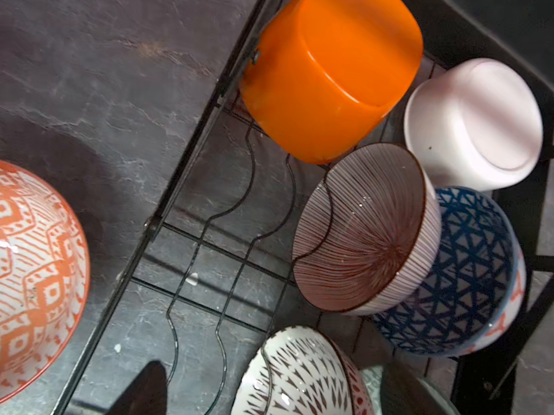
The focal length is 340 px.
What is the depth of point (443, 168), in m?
0.281
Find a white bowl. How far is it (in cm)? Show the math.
Pixel: (474, 129)
Edge pixels: (446, 72), (503, 187)
Span in pixels = √((503 − 446)² + (187 − 72)²) = 128 px
Actual span ≈ 9.7 cm
Depth = focal length × actual span / span in pixels = 340 × 9.7 / 128 = 25.8 cm
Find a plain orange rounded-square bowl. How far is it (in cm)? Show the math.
Pixel: (328, 76)
Edge pixels: (278, 13), (386, 114)
Span in pixels = √((386 − 278)² + (114 − 13)²) = 148 px
Actual span ≈ 8.7 cm
Depth = focal length × actual span / span in pixels = 340 × 8.7 / 148 = 20.0 cm
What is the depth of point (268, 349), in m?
0.242
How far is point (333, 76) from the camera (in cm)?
19.8
